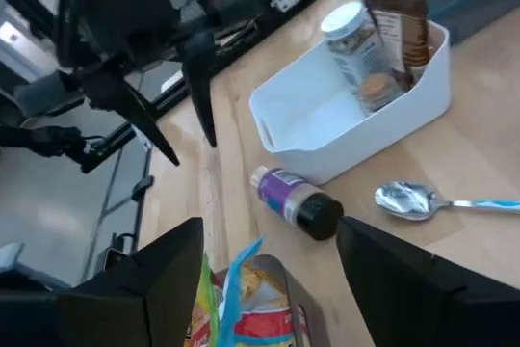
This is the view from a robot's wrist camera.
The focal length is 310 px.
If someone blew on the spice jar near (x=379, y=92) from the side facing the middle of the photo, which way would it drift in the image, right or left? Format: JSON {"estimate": "right"}
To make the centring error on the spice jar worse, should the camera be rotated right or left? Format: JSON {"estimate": "left"}
